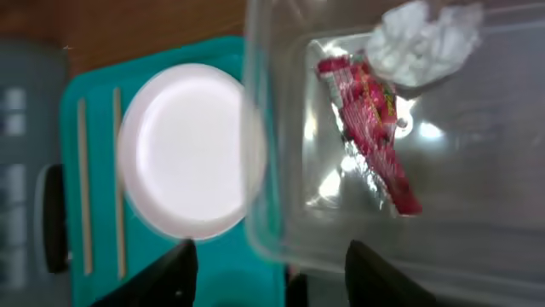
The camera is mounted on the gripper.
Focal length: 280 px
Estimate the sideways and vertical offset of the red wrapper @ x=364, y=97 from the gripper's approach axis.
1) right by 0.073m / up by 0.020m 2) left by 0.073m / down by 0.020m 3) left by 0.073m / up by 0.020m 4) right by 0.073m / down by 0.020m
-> 1
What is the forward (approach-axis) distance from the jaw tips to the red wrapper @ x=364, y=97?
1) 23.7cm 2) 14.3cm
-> 2
